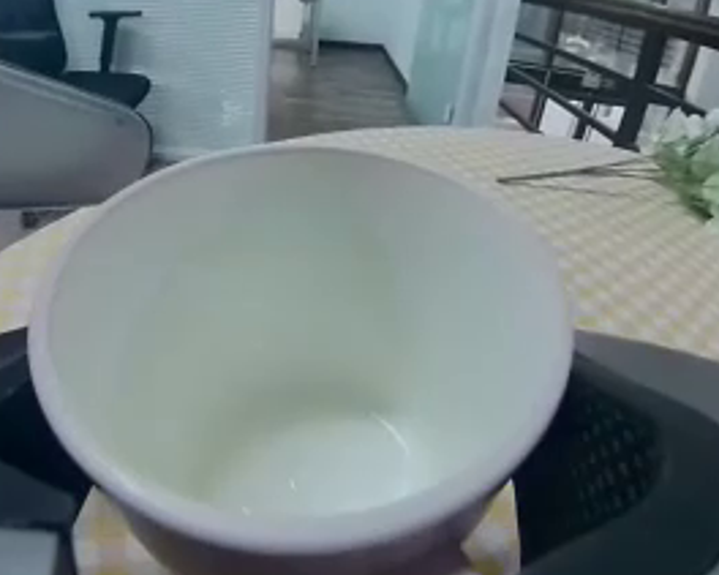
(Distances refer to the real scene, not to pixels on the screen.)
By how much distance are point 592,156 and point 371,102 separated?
2.528m

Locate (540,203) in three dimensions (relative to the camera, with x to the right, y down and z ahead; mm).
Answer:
(169, -70, 367)

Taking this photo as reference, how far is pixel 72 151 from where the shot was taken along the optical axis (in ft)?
0.239

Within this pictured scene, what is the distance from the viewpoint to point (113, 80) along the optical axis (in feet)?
4.247

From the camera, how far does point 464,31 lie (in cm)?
147.1

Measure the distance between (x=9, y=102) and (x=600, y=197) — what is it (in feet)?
1.500

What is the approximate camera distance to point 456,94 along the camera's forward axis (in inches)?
64.21

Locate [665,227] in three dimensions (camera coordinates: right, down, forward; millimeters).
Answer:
(293, -36, 356)

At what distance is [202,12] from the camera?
1265 mm

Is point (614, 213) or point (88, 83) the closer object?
point (614, 213)

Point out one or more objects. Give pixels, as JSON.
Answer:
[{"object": "cup", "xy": [303, 350]}]

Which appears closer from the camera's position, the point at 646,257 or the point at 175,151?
the point at 646,257

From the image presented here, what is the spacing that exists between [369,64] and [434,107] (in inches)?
79.70

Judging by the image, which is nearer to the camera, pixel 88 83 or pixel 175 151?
pixel 88 83

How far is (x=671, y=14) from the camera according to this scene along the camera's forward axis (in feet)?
2.531

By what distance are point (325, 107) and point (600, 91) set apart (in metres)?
4.011

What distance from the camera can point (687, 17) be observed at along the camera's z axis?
2.390 feet

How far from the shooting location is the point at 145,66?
1397 millimetres
